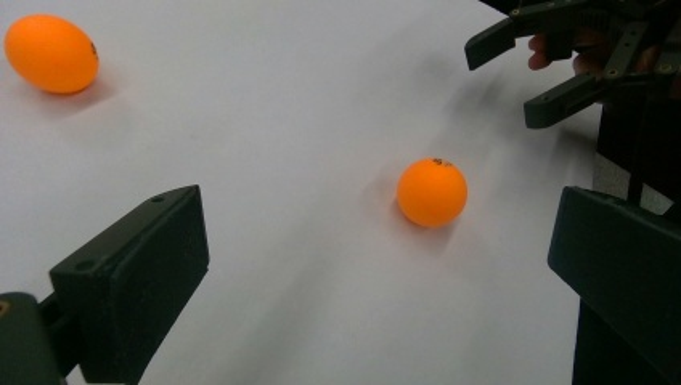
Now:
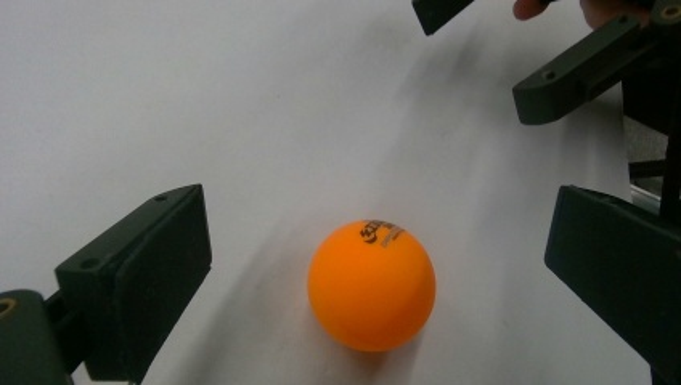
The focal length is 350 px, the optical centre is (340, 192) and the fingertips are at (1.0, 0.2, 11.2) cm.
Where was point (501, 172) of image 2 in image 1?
[507, 167]
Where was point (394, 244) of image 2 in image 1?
[449, 167]
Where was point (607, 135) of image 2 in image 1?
[583, 159]
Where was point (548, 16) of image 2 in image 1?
[550, 70]
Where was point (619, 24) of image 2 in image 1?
[585, 75]
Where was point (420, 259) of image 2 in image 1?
[460, 179]
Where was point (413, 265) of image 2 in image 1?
[457, 180]
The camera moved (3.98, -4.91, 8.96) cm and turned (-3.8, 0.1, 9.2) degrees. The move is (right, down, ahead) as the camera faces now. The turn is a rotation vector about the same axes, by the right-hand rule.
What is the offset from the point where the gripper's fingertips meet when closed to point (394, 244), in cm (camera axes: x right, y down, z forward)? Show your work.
Match in image 1: (449, 167)
Lens distortion: small
With the camera's turn undone = (449, 167) rotated by (3.8, -0.1, -9.2) degrees = (442, 126)
Disparity in y = 126 - 244 = -118 px
Pixels from centre = 126 - 192 = -66 px
Depth = (focal length * move down - pixels from centre * move ahead) / disparity = (350 * (-4.91) - (-66) * 8.96) / (-118) = (-1718.5 - (-591.36)) / (-118) = -1127.14 / (-118) = 9.6 cm
Right of the camera = (x - centre x) * depth / focal length = (394 - 340) * 9.6 / 350 = 1.5 cm
Down from the camera = (y - centre y) * depth / focal length = (244 - 192) * 9.6 / 350 = 1.4 cm
Offset = (right, down, depth) - fingertips = (1.5, 1.4, 9.6) - (1.0, 0.2, 11.2) = (0.5, 1.2, -1.6) cm
Between the fingers? yes
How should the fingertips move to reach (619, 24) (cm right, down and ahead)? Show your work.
Match in image 1: (585, 75)
Lens distortion: small
With the camera's turn undone = (585, 75) rotated by (3.8, -0.1, -9.2) degrees = (567, 10)
Disparity in x = 567 - 619 = -52 px
Pixels from centre = 567 - 340 = 227 px
Depth = (focal length * move right - pixels from centre * move ahead) / disparity = (350 * 3.98 - 227 * 8.96) / (-52) = (1393 - 2033.92) / (-52) = -640.92 / (-52) = 12.3 cm
Right of the camera = (x - centre x) * depth / focal length = (619 - 340) * 12.3 / 350 = 9.8 cm
Down from the camera = (y - centre y) * depth / focal length = (24 - 192) * 12.3 / 350 = -5.9 cm
Offset = (right, down, depth) - fingertips = (9.8, -5.9, 12.3) - (1.0, 0.2, 11.2) = (8.8, -6.1, 1.1) cm
Between the fingers? no
